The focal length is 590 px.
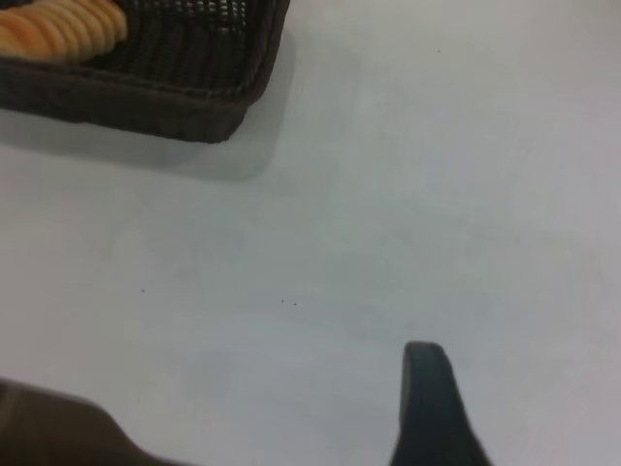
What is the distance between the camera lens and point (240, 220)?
19.74 inches

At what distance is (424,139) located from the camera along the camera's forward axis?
1.844 ft

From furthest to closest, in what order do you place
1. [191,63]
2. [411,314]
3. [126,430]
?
[191,63]
[411,314]
[126,430]

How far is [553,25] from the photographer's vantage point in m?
0.66

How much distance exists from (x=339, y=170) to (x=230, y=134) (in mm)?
105

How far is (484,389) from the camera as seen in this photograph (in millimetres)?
441

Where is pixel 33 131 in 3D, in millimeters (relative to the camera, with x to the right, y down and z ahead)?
(-243, -95, 533)

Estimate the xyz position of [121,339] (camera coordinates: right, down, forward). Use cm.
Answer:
(-13.6, 7.5, 44.2)

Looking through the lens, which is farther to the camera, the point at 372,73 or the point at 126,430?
the point at 372,73

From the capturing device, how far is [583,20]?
666 mm

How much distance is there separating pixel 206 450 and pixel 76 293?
0.16 meters

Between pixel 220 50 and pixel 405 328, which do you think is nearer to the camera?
pixel 405 328

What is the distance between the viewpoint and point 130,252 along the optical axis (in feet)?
1.57

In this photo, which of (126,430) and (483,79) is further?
(483,79)

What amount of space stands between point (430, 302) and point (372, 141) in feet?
0.55

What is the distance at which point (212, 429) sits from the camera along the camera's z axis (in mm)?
413

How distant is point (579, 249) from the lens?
51.0 centimetres

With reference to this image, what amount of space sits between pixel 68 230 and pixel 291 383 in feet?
0.73

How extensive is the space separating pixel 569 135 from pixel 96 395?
1.577ft

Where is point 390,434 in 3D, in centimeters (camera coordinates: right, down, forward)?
(6.0, 13.9, 42.0)

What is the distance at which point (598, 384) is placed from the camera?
17.70 inches

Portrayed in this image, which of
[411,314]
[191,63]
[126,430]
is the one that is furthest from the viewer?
[191,63]

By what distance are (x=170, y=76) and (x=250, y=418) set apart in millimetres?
325
